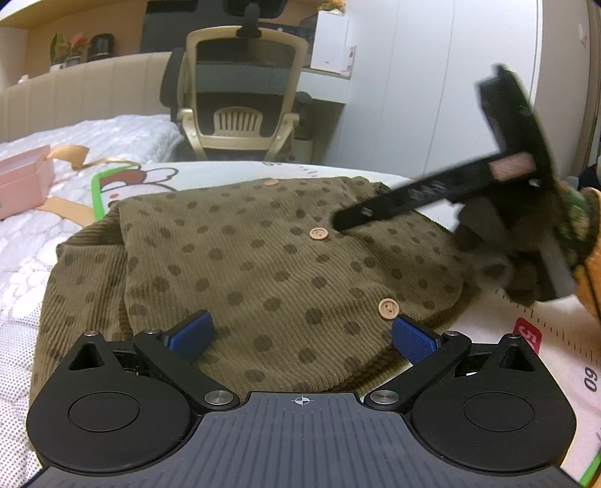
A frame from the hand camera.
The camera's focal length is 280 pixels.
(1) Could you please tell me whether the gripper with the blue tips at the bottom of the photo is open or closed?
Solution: It is open.
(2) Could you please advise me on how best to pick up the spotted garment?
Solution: Pinch a raised fold of the fabric gently and lift slowly, taking care not to pull on the buttons.
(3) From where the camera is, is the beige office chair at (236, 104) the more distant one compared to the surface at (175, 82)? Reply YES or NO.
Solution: YES
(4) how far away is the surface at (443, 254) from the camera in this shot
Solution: I'd say 23.7cm.
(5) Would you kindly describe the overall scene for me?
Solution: A brown garment with dark spots and light buttons lies on a pale printed surface in front of a black gripper with blue tips. A second black gripper reaches in from the right, and a pink box sits on the left near white quilted bedding. Behind them are an office chair and pale cabinets or wall panels.
